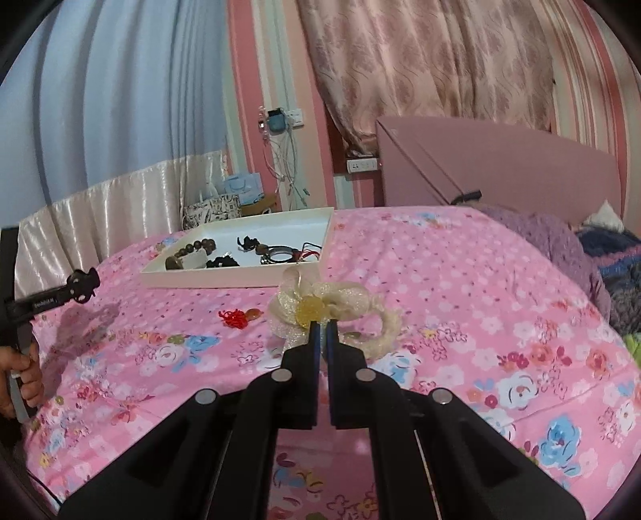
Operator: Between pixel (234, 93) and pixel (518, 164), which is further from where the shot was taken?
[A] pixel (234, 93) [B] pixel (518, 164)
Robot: A
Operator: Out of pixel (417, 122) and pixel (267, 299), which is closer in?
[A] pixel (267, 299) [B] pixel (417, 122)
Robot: A
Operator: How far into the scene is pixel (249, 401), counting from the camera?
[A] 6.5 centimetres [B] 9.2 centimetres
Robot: A
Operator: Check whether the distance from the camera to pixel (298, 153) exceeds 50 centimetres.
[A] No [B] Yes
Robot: B
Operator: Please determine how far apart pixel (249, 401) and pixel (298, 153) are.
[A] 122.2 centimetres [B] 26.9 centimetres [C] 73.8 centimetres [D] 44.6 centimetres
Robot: A
